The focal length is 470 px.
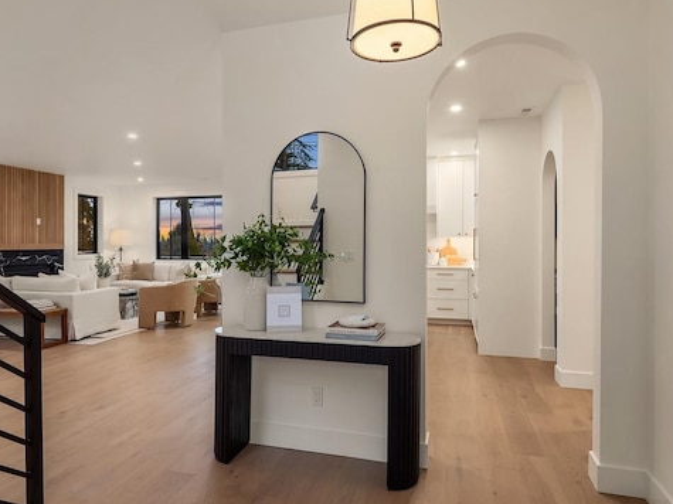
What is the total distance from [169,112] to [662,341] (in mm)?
4606

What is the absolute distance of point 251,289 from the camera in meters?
2.73

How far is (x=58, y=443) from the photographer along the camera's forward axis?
2.92 meters

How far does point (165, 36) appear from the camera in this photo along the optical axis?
3007 mm

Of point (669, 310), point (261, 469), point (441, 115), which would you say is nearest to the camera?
point (669, 310)

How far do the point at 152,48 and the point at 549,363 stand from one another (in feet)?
15.4

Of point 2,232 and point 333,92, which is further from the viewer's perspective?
point 2,232

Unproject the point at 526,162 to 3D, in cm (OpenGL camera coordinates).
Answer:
(205, 98, -515)

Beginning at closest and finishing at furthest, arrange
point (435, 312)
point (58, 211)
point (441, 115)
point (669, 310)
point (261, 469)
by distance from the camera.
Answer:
1. point (669, 310)
2. point (261, 469)
3. point (441, 115)
4. point (435, 312)
5. point (58, 211)

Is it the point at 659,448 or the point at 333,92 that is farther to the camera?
the point at 333,92

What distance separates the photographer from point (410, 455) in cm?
246

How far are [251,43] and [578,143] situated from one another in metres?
2.91

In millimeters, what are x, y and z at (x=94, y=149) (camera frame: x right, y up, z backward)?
(-3559, 1510, -6706)

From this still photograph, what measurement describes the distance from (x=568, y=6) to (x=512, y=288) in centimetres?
330

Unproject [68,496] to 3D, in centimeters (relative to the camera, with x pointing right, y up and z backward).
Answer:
(-134, -122, -232)

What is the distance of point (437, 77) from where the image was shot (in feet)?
8.58

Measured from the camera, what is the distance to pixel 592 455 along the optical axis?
101 inches

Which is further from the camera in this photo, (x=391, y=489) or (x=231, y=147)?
(x=231, y=147)

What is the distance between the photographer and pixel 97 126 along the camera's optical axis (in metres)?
5.37

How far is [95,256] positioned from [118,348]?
18.7 feet

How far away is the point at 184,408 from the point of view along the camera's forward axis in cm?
358

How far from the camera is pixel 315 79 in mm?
2818

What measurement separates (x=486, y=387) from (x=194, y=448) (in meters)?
2.55
